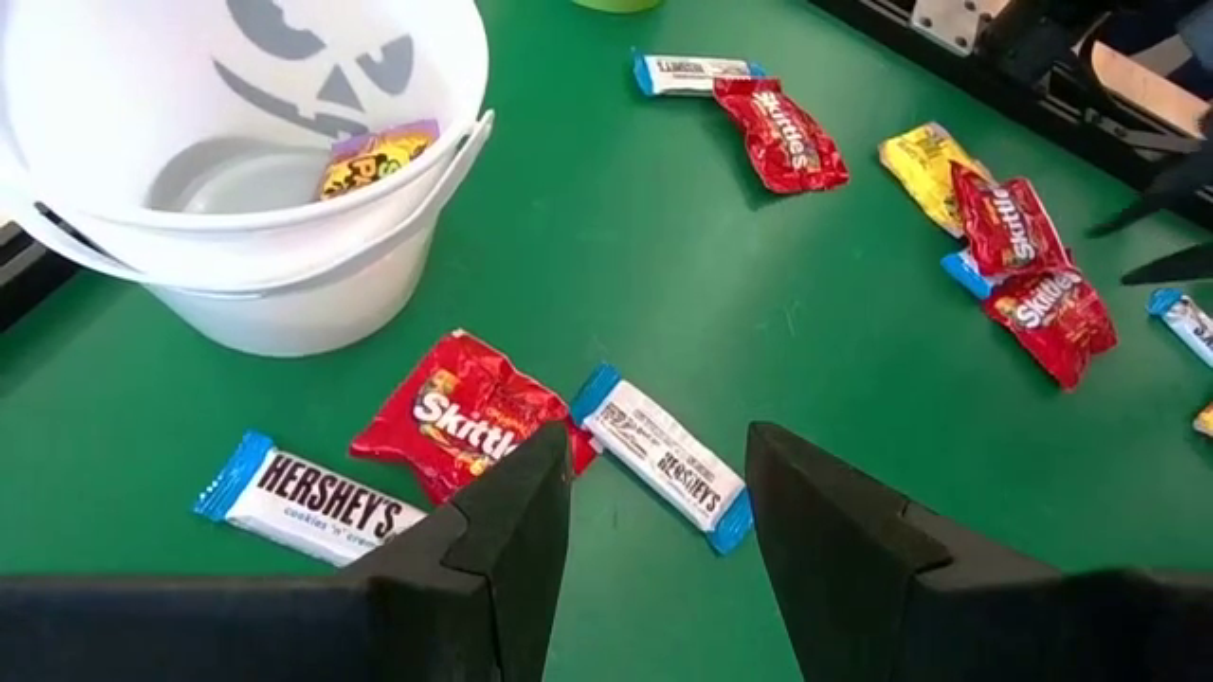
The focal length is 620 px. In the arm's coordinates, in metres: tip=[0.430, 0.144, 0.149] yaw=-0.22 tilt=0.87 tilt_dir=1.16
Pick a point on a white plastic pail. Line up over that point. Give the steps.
White plastic pail: pixel (247, 169)
Where the gripper would land: (551, 577)
Gap right in the image ≈ -0.152 m
Gap up in the image ≈ 0.169 m
Image right, in the arm's axes = (cos(yaw), sin(yaw)) = (cos(-0.22), sin(-0.22)) = (0.976, -0.218)
Image up, in the arm's axes = (-sin(yaw), cos(yaw)) = (0.218, 0.976)
Move = gap right × image right + gap up × image up = -0.152 × (0.976, -0.218) + 0.169 × (0.218, 0.976) = (-0.112, 0.198) m
Goal = tip + move = (0.430, 0.144) + (-0.112, 0.198) = (0.318, 0.342) m
Length of the move = √((-0.112)² + 0.198²) = 0.227 m
Lined up before moving (within 0.02 m)? 0.227 ≥ 0.02, so no
